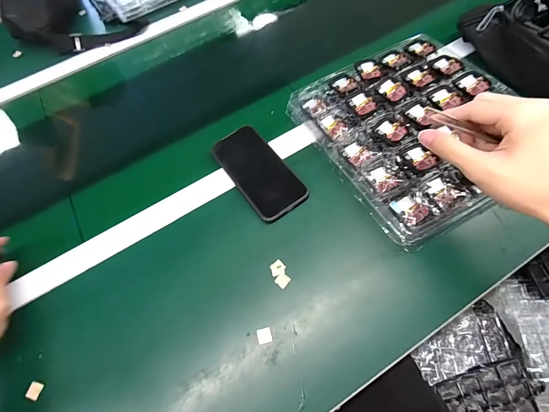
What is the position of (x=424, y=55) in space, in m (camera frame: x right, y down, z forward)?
(0.240, -0.240, 0.477)

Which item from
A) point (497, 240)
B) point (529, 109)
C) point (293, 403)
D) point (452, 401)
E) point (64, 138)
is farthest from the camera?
point (64, 138)

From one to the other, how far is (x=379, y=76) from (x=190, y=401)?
1.678 feet

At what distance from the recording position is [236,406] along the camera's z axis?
31.9 centimetres

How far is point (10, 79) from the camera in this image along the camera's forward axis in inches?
25.28

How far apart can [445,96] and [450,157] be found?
0.629 feet

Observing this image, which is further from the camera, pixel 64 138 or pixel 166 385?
pixel 64 138

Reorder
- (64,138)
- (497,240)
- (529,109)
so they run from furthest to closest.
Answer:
(64,138) > (497,240) > (529,109)

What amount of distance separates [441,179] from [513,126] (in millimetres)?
139

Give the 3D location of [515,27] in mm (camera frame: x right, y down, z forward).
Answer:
(355, -262, 439)

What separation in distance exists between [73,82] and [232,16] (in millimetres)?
699

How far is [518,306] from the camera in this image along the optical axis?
937 mm

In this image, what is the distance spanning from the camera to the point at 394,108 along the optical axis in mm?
442

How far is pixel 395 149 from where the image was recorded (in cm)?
40.4

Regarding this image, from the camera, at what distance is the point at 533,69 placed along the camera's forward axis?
44.4cm

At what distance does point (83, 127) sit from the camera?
1.27 metres

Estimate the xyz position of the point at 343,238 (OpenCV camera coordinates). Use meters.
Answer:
(0.091, 0.043, 0.395)

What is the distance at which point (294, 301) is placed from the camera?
0.36 meters

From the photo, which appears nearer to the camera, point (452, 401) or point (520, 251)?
point (520, 251)

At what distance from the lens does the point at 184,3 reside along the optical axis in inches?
27.05

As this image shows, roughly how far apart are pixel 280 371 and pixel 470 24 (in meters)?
0.61

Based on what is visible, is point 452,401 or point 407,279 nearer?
point 407,279

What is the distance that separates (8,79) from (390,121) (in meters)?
0.79
